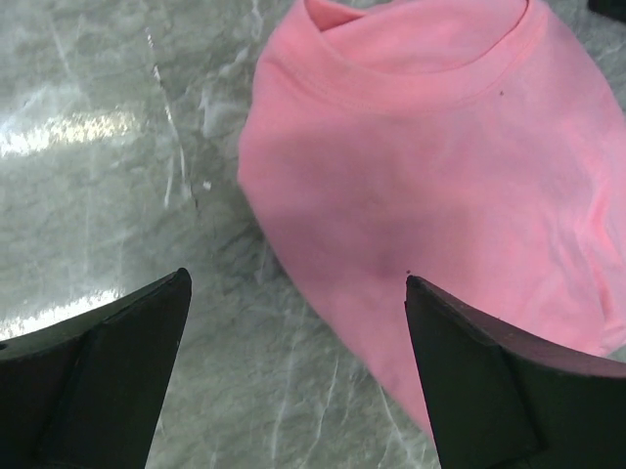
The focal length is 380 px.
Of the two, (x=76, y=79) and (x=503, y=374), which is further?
(x=76, y=79)

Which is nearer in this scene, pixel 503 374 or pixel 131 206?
pixel 503 374

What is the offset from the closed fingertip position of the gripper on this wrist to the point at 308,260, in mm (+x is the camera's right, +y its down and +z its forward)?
(4, -5, 56)

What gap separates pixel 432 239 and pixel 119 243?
159 mm

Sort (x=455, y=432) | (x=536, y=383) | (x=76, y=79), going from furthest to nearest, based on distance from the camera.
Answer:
(x=76, y=79), (x=455, y=432), (x=536, y=383)

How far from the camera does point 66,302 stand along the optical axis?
18.4 cm

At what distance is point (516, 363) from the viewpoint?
6.9 centimetres

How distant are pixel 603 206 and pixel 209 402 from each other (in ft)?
0.998

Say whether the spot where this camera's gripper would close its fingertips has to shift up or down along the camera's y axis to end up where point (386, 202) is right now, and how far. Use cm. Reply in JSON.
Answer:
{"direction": "up", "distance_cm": 3.5}

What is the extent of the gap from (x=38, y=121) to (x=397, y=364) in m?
0.220

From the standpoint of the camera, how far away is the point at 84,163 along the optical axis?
0.574ft

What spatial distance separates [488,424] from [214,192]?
15.7 centimetres

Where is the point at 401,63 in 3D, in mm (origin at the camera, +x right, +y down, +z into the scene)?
(44, -85, 187)

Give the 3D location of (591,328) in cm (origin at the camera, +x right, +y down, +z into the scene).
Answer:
(16.4, 5.4, 22.3)

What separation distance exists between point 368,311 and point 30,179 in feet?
0.582

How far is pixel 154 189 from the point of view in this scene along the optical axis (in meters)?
0.186

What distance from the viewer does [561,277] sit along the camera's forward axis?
0.721 ft

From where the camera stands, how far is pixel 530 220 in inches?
8.43

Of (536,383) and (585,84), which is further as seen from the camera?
(585,84)

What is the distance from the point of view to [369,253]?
8.09 inches

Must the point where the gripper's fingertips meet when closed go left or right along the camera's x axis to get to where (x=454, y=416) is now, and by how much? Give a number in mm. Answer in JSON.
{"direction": "right", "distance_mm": 43}

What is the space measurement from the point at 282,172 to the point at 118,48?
9.1 centimetres

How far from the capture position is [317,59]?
0.177m

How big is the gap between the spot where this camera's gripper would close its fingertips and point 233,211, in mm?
69

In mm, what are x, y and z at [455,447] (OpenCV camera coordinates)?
(37, 55, 99)

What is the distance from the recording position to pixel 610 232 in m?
0.283

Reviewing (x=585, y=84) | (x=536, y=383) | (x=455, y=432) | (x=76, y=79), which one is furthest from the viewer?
(x=585, y=84)
